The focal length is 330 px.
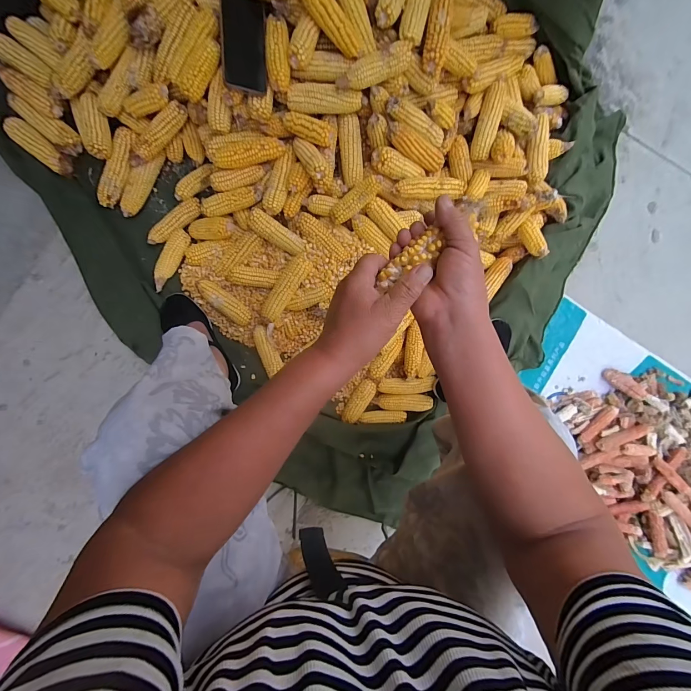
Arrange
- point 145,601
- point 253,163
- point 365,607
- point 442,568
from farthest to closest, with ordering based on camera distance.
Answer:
point 253,163 > point 442,568 > point 365,607 > point 145,601

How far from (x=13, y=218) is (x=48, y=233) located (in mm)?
77

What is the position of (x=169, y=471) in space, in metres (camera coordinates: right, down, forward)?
(-0.141, 0.101, 0.265)

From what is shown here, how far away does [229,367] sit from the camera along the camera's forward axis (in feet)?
2.33

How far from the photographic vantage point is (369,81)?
0.62 metres

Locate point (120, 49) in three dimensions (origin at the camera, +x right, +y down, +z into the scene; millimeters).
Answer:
(-436, -574, 640)

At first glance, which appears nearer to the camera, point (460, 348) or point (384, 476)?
point (460, 348)

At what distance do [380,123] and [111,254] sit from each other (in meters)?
0.63

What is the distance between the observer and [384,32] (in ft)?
2.04

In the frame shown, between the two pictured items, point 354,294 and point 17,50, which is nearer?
point 354,294

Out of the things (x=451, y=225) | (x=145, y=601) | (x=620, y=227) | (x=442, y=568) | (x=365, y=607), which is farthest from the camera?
(x=620, y=227)

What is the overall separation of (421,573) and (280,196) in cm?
68.5

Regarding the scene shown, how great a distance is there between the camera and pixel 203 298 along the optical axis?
2.457 feet

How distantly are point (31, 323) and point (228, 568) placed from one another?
0.73 metres

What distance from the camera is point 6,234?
0.71 m

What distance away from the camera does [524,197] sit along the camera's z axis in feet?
2.38

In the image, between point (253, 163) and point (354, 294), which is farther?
point (253, 163)

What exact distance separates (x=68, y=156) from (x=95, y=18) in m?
0.26

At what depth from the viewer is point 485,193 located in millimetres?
769

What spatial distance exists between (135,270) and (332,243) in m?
0.44

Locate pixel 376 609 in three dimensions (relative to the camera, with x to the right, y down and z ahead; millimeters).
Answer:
(24, 209, 262)

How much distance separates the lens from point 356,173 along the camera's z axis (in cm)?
70.0

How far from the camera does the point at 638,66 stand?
1.02 meters
